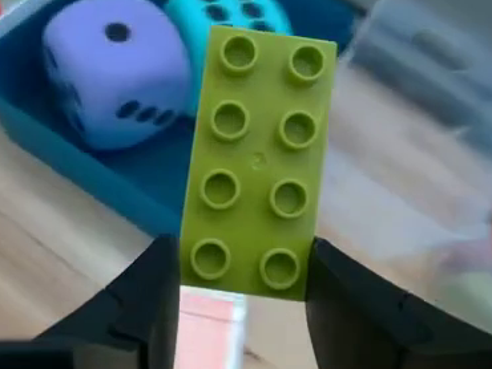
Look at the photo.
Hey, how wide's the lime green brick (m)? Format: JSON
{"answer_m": 0.031}

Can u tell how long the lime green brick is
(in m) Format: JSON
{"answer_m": 0.061}

